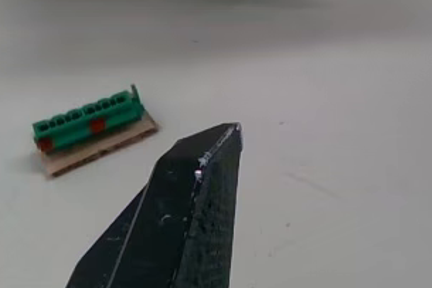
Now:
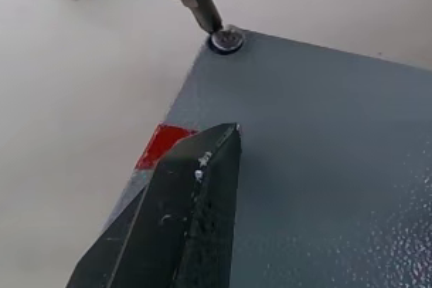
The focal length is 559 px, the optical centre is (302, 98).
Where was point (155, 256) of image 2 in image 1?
on the gripper
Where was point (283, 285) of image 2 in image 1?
out of view
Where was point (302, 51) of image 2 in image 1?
out of view
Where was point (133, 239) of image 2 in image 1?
on the gripper
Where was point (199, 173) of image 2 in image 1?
on the gripper
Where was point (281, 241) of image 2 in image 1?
out of view
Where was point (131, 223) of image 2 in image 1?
on the gripper
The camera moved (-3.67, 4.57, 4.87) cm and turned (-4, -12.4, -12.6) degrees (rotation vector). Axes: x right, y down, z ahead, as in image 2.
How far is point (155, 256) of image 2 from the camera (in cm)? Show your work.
In image 1: it moves with the camera, so can't triangulate
Depth by eye ≈ 6.2 cm
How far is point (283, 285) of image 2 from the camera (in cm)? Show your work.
In image 1: out of view, so can't triangulate
Depth by eye ≈ 9.0 cm
